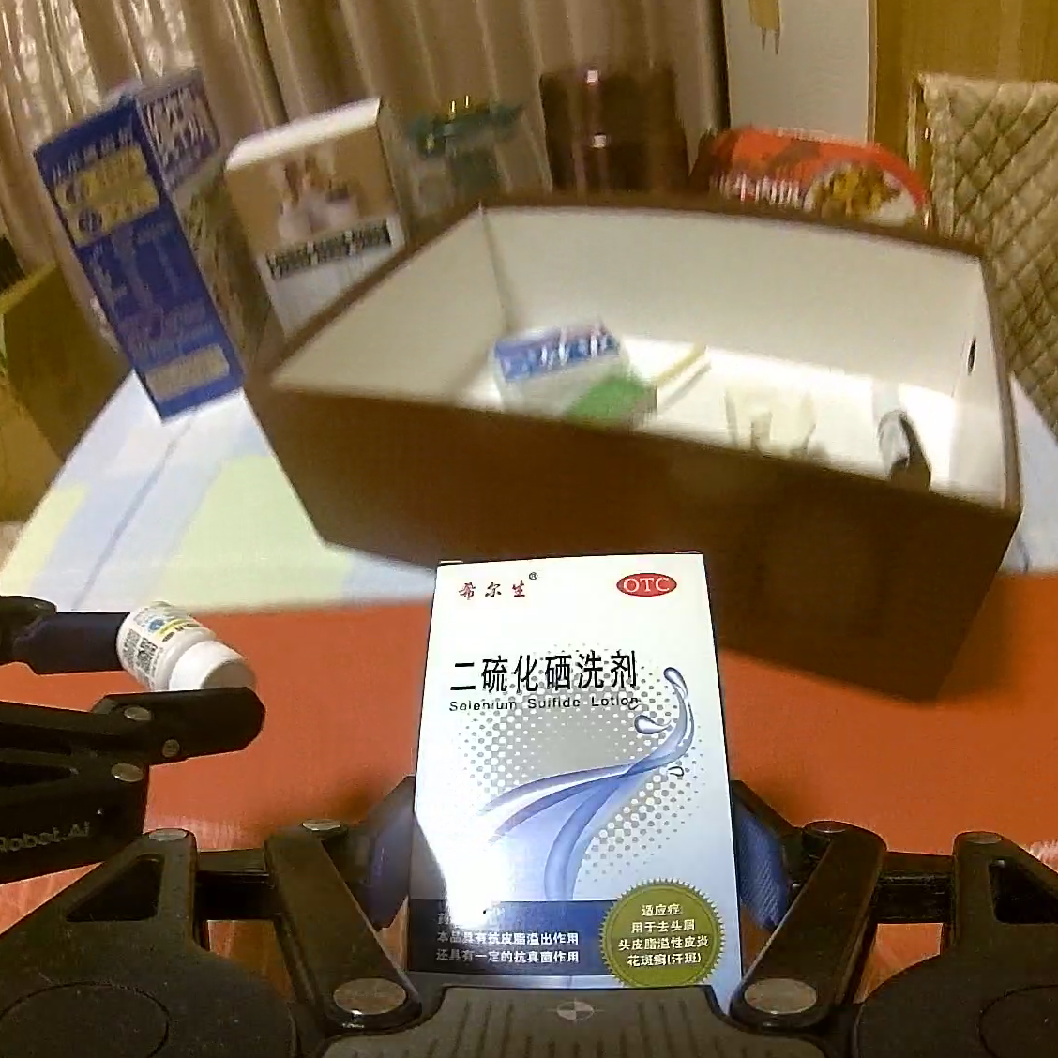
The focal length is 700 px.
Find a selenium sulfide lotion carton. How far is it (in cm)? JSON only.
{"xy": [573, 808], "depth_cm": 12.0}
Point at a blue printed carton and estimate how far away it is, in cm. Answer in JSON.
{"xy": [135, 187], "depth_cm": 35.7}
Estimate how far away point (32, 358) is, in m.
0.88
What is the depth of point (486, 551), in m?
0.32
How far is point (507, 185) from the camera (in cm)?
48.9
